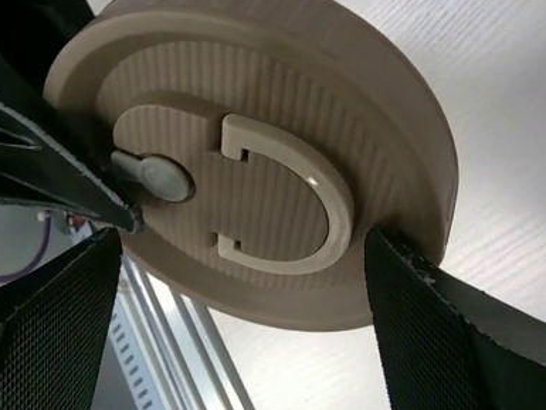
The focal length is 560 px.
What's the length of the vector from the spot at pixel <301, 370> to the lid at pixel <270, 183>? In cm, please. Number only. 27.4
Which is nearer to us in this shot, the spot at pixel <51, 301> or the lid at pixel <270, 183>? spot at pixel <51, 301>
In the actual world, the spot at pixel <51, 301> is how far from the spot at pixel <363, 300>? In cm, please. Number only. 9.3
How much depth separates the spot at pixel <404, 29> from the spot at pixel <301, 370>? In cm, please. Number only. 7.2
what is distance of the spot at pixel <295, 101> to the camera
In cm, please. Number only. 12.2
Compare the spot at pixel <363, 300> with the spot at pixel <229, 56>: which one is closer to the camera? spot at pixel <229, 56>
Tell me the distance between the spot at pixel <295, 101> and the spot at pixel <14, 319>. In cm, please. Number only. 7.0
